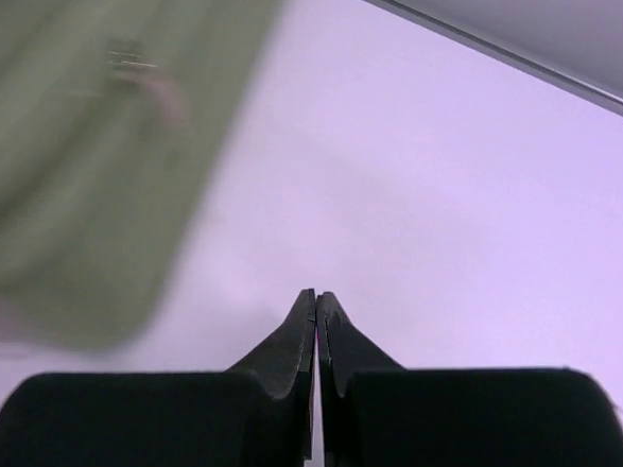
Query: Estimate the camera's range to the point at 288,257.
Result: Roughly 26.2 centimetres
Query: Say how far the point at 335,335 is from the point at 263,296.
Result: Roughly 15.4 centimetres
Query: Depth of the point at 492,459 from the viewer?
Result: Roughly 2.9 centimetres
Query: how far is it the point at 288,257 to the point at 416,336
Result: Roughly 9.0 centimetres
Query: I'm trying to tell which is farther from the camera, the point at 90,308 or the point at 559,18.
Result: The point at 559,18
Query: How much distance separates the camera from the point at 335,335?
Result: Roughly 9.9 centimetres
